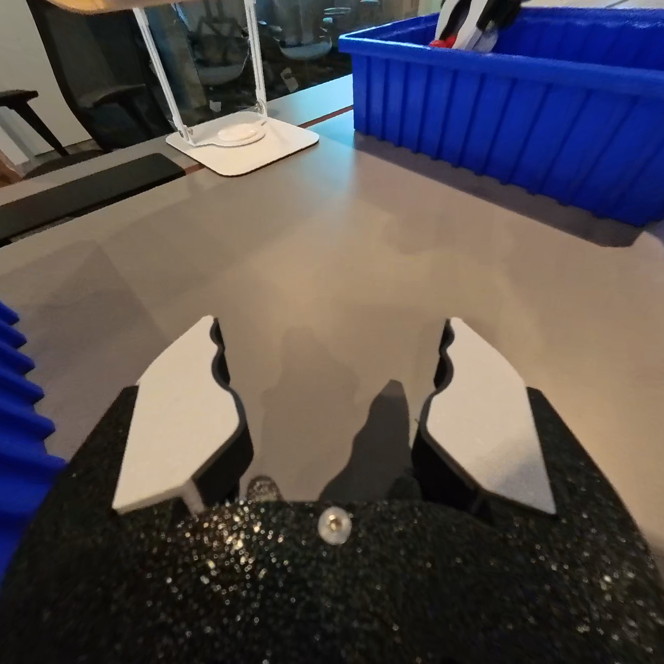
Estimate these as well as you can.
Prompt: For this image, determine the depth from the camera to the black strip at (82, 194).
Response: Estimated at 363 mm.

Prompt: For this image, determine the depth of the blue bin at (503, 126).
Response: Estimated at 282 mm.

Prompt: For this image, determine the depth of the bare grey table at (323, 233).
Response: Estimated at 278 mm.

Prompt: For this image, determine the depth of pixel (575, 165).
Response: Estimated at 257 mm.

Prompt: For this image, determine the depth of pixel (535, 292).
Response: Estimated at 215 mm.

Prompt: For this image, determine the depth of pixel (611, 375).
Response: Estimated at 171 mm.

